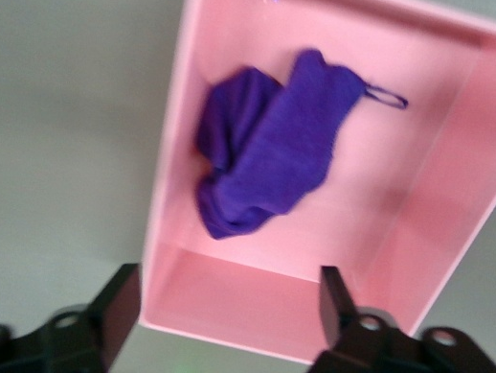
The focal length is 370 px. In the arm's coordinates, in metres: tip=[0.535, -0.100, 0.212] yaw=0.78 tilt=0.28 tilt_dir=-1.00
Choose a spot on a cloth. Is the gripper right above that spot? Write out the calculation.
Cloth: at (270, 143)
Spot straight below the gripper: (254, 145)
Gap right in the image ≈ 0.013 m
Gap up in the image ≈ 0.001 m
Image right, in the arm's axes = (cos(yaw), sin(yaw)) = (cos(0.78), sin(0.78)) = (0.711, 0.703)
Image up, in the arm's axes = (-sin(yaw), cos(yaw)) = (-0.703, 0.711)
Move = gap right * image right + gap up * image up = 0.013 * (0.711, 0.703) + 0.001 * (-0.703, 0.711) = (0.009, 0.010) m
Target = tip + move = (0.535, -0.100) + (0.009, 0.010) = (0.544, -0.090) m
Distance to move = sqrt(0.009^2 + 0.010^2) = 0.013 m
Lined up (within 0.02 m)? 0.013 < 0.02, so yes
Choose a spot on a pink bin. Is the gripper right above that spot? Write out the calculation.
Pink bin: at (409, 200)
Spot straight below the gripper: (254, 145)
Gap right in the image ≈ 0.155 m
Gap up in the image ≈ -0.079 m
Image right, in the arm's axes = (cos(yaw), sin(yaw)) = (cos(0.78), sin(0.78)) = (0.711, 0.703)
Image up, in the arm's axes = (-sin(yaw), cos(yaw)) = (-0.703, 0.711)
Move = gap right * image right + gap up * image up = 0.155 * (0.711, 0.703) + (-0.079) * (-0.703, 0.711) = (0.166, 0.053) m
Target = tip + move = (0.535, -0.100) + (0.166, 0.053) = (0.701, -0.047) m
Distance to move = sqrt(0.166^2 + 0.053^2) = 0.174 m
Lined up (within 0.02 m)? 0.174 >= 0.02, so no
